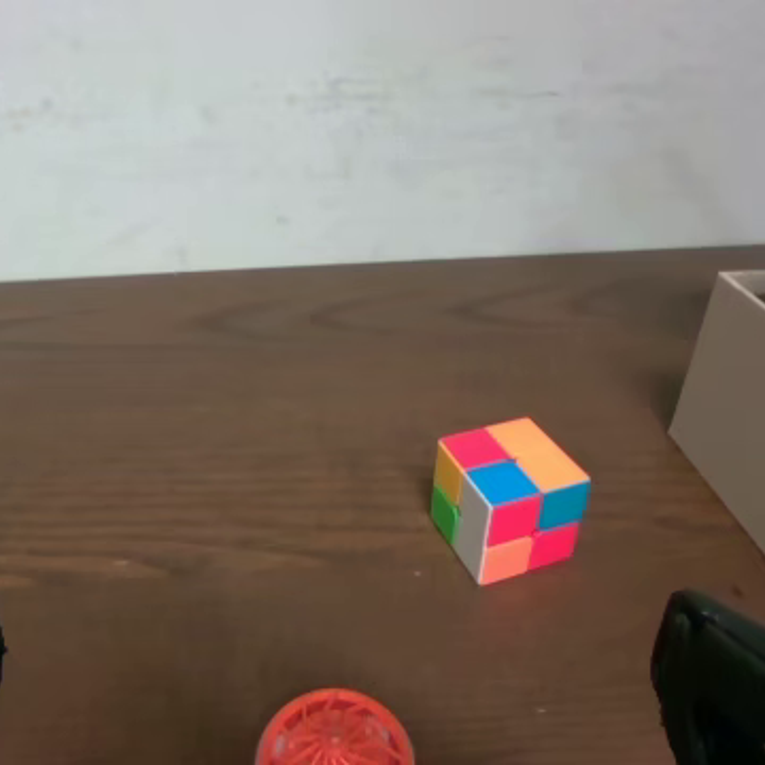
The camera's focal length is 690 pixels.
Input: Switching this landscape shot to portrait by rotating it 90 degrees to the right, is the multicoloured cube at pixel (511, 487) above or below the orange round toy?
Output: below
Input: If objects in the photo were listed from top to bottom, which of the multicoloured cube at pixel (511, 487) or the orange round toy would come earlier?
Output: the multicoloured cube
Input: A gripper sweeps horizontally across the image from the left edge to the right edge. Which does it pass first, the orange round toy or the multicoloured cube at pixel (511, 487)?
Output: the orange round toy
